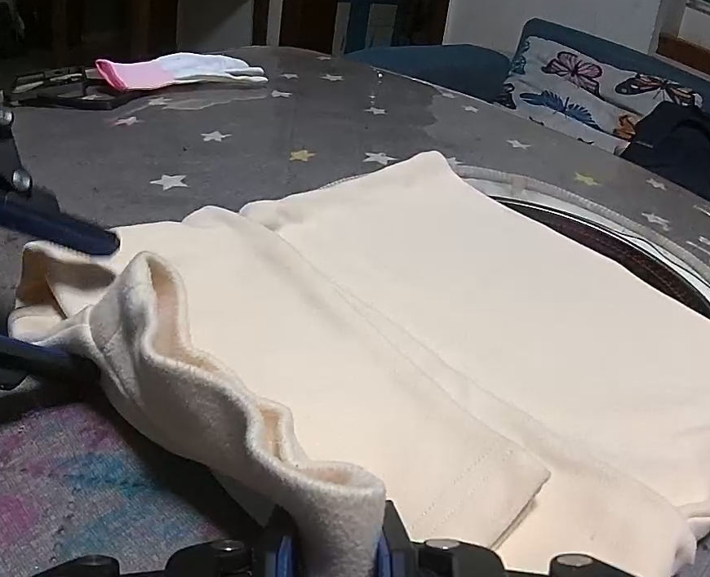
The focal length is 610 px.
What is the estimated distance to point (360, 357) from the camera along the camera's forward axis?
225mm

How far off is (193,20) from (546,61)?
1.967m

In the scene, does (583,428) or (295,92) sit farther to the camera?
(295,92)

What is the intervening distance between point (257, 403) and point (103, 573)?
0.056 meters

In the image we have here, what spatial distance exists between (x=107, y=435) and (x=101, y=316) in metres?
0.043

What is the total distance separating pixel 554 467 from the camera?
0.605ft

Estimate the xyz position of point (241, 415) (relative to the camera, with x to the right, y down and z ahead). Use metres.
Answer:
(-0.025, 0.028, 0.130)

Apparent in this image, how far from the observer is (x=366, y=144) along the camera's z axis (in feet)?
1.590

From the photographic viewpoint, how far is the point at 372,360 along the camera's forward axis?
22.3 centimetres

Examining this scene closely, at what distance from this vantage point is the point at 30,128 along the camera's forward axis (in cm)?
45.6

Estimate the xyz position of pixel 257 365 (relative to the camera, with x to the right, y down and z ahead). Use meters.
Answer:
(-0.035, 0.027, 0.214)

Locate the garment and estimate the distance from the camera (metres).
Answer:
(496, 330), 0.274 metres

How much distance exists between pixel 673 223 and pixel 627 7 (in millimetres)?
1734

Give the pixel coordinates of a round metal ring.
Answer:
(643, 248)

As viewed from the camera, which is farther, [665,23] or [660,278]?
[665,23]

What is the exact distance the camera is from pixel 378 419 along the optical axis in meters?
0.198

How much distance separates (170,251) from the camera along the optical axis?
0.260m

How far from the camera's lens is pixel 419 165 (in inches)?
16.37

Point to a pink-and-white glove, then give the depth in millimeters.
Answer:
(186, 70), 583 millimeters

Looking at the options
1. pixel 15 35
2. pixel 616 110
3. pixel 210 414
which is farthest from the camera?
pixel 15 35
